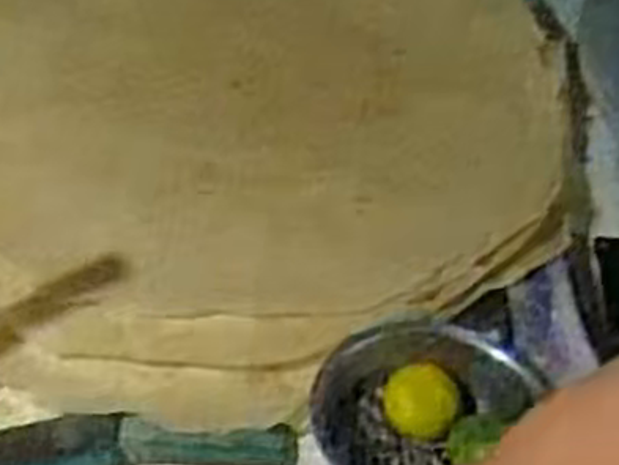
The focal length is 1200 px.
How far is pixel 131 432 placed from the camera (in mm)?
837

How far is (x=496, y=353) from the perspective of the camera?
882 mm

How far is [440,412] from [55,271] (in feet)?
1.001

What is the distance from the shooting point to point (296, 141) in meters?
1.049

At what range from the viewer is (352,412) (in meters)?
0.857

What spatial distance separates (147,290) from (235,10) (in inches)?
14.24

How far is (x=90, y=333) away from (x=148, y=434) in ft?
0.288

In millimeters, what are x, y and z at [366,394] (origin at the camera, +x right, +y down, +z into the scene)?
(38, 113, 867)

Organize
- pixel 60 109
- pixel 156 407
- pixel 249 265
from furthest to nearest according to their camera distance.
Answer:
pixel 60 109
pixel 249 265
pixel 156 407

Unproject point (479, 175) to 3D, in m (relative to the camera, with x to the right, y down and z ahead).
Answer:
(0.148, -0.051, 1.085)

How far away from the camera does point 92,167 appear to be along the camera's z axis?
0.985 metres

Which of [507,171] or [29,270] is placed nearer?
[29,270]

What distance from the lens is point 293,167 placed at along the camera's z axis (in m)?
1.027

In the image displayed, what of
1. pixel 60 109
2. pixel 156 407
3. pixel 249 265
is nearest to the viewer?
pixel 156 407

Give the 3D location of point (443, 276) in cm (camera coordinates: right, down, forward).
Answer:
(9.9, 3.2, 92.6)

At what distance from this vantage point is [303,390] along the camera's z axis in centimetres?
86.3

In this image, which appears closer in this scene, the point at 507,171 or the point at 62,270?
the point at 62,270

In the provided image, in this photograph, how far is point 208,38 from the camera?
1.119 metres

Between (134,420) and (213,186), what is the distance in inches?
9.12

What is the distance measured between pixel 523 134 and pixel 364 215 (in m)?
0.192

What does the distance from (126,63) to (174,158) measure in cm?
15.0

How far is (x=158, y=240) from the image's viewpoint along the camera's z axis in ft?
3.122

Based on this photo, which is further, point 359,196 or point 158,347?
point 359,196
